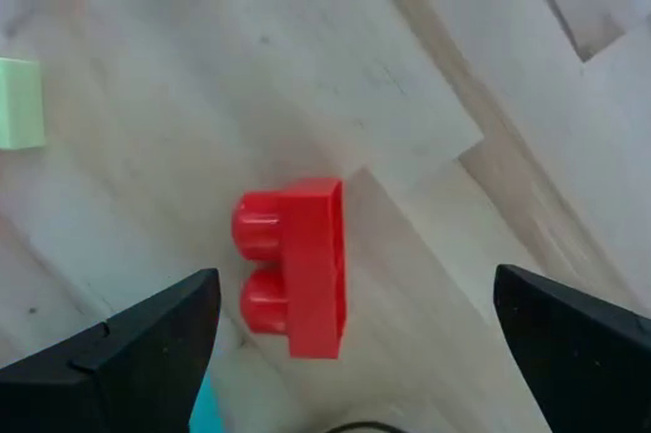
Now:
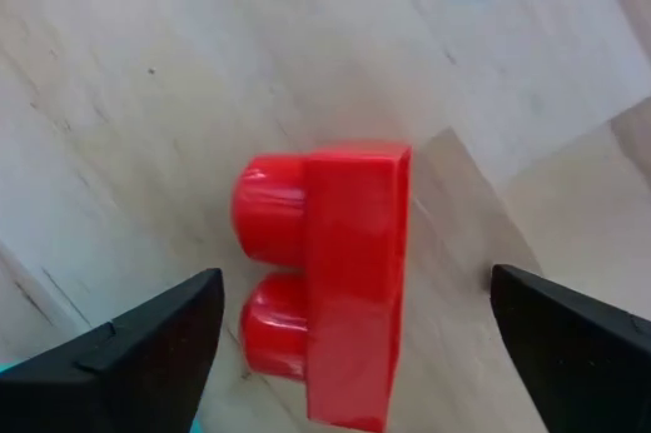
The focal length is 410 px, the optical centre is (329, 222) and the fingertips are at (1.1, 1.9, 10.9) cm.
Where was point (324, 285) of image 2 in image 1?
[294, 273]
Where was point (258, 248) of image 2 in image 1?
[251, 253]
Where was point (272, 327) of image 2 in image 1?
[262, 303]
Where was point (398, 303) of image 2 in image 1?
[341, 283]
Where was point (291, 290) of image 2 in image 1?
[272, 279]
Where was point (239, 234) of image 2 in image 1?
[238, 245]
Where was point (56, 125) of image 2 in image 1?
[100, 177]
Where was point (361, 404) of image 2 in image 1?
[322, 345]
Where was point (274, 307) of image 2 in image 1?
[263, 289]
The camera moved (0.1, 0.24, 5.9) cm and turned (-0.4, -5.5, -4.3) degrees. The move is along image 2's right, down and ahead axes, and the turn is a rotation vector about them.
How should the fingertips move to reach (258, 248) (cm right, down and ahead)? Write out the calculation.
Match in image 1: (251, 253)
Lens distortion: small
Without the rotation = (251, 253) rotated by (0.4, 5.5, 4.3) degrees = (289, 245)
Disparity in x = 289 - 258 = 31 px
Pixels from centre = 289 - 329 = -40 px
Depth = (focal length * move right - pixels from centre * move ahead) / disparity = (410 * 0.1 - (-40) * 5.9) / 31 = (41 - (-236)) / 31 = 277 / 31 = 8.9 cm
Right of the camera = (x - centre x) * depth / focal length = (258 - 329) * 8.9 / 410 = -1.5 cm
Down from the camera = (y - centre y) * depth / focal length = (248 - 222) * 8.9 / 410 = 0.6 cm
Offset = (right, down, depth) - fingertips = (-1.5, 0.6, 8.9) - (1.1, 1.9, 10.9) = (-2.6, -1.3, -2.0) cm
Between the fingers? no
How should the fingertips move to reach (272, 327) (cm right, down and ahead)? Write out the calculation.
Match in image 1: (262, 303)
Lens distortion: small
Without the rotation = (262, 303) rotated by (0.4, 5.5, 4.3) degrees = (296, 295)
Disparity in y = 295 - 327 = -32 px
Pixels from centre = 295 - 222 = 73 px
Depth = (focal length * move down - pixels from centre * move ahead) / disparity = (410 * 0.24 - 73 * 5.9) / (-32) = (98.4 - 430.7) / (-32) = -332.3 / (-32) = 10.4 cm
Right of the camera = (x - centre x) * depth / focal length = (272 - 329) * 10.4 / 410 = -1.4 cm
Down from the camera = (y - centre y) * depth / focal length = (327 - 222) * 10.4 / 410 = 2.7 cm
Offset = (right, down, depth) - fingertips = (-1.4, 2.7, 10.4) - (1.1, 1.9, 10.9) = (-2.5, 0.8, -0.5) cm
Between the fingers? maybe
